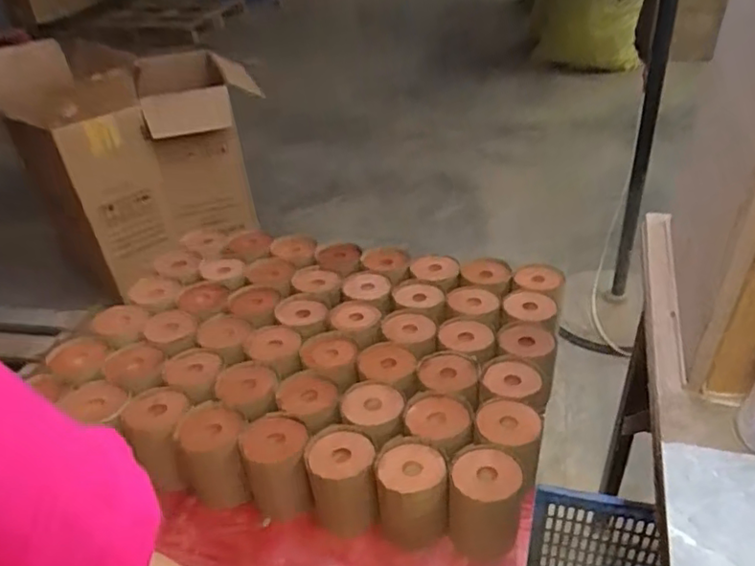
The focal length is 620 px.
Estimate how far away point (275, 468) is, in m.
0.74
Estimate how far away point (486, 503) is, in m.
0.69
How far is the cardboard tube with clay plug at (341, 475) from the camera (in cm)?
76.0
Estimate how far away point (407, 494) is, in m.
0.70
